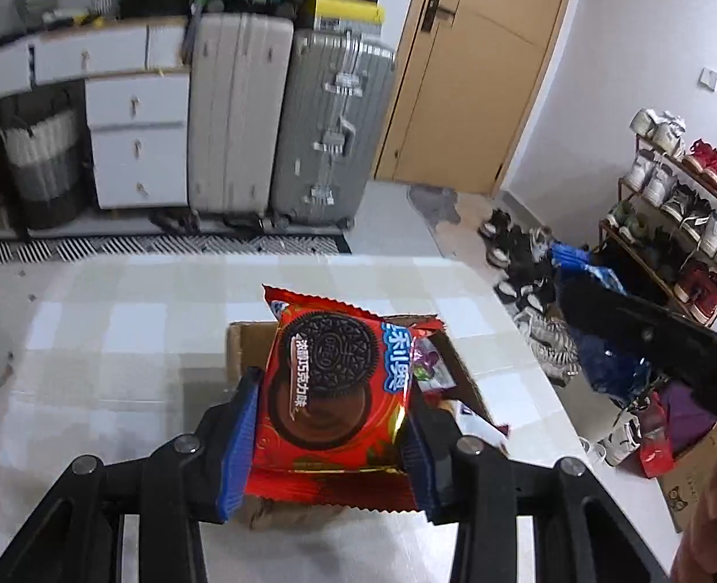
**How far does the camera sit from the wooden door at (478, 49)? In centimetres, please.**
174.9 cm.

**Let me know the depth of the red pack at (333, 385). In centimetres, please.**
8.8 cm.

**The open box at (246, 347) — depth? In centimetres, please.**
30.1 cm.

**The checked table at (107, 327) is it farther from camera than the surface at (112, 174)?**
No.

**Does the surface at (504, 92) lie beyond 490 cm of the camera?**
No.

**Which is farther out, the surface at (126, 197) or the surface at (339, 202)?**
The surface at (339, 202).

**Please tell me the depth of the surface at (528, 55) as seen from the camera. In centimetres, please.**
185.0 cm.

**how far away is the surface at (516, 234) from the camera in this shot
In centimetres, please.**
198.1 cm.

